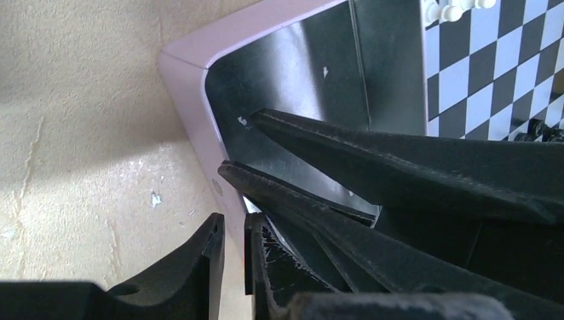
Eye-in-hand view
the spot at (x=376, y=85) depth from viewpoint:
21.7 cm
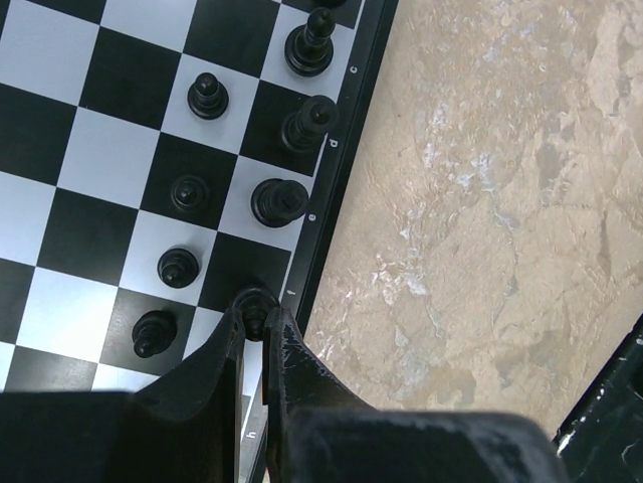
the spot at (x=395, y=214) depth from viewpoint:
20.6 cm
